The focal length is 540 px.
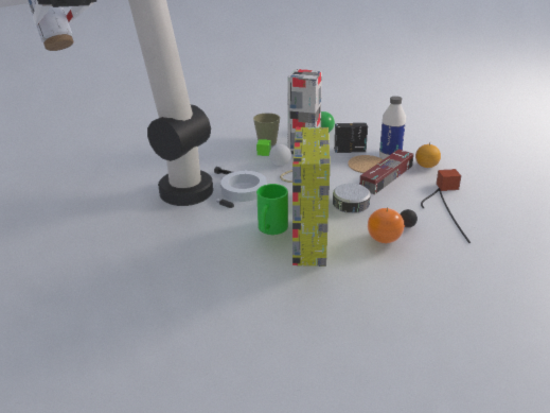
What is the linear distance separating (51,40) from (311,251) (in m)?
0.776

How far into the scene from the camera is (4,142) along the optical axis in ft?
5.154

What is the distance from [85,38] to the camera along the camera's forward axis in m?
2.595

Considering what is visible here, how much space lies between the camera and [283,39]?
8.304ft

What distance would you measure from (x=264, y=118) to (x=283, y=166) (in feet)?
0.650

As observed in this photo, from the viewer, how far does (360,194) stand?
3.973ft

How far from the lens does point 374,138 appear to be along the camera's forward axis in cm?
155.5

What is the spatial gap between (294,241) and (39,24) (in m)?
0.785

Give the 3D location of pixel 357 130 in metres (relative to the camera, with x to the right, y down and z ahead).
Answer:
(0.223, -0.205, 1.443)

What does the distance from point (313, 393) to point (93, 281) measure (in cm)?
47.6

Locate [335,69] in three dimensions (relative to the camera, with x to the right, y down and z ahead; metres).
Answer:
(0.240, -0.542, 2.125)

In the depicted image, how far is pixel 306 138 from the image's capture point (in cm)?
102.7

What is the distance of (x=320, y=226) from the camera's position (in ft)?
3.280

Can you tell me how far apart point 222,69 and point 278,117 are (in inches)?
28.64

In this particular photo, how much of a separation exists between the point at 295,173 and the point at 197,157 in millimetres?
371

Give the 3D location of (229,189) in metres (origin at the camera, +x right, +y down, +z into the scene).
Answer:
(-0.106, -0.040, 1.265)

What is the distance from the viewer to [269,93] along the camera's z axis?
189.3cm

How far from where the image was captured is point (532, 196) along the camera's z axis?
125.8cm
